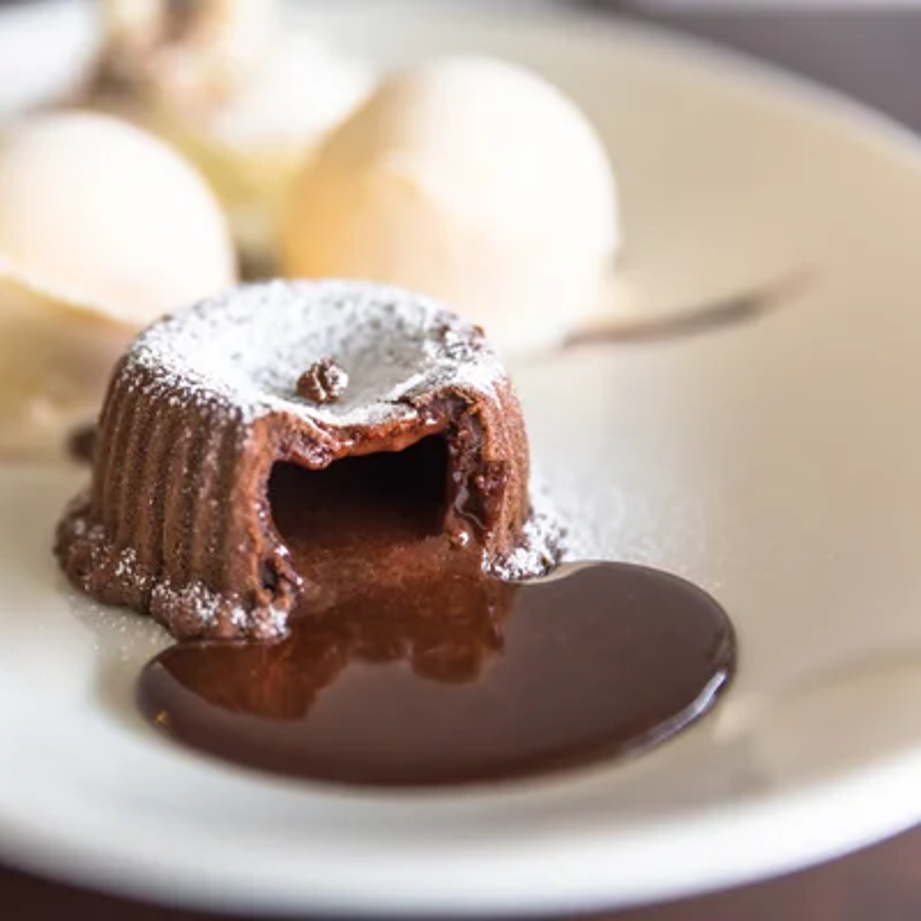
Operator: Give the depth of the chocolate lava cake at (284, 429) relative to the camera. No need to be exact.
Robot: 0.36 metres
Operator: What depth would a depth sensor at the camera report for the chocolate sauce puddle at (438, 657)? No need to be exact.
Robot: 0.35 metres
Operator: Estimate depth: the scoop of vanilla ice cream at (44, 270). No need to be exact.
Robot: 0.43 metres
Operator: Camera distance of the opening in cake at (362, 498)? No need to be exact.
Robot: 0.38 metres
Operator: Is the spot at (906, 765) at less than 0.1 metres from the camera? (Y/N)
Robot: N
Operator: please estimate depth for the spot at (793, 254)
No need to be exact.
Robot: 0.47 metres
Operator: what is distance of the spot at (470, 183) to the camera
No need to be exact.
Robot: 0.44 metres
